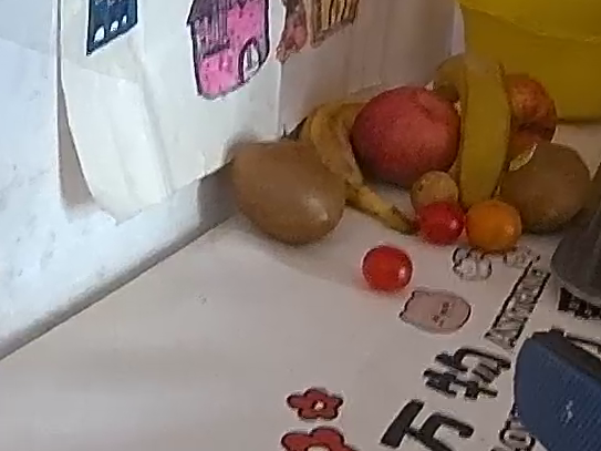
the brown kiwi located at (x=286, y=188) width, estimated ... 6.5 centimeters
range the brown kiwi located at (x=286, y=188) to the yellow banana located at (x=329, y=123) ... 11.2 centimeters
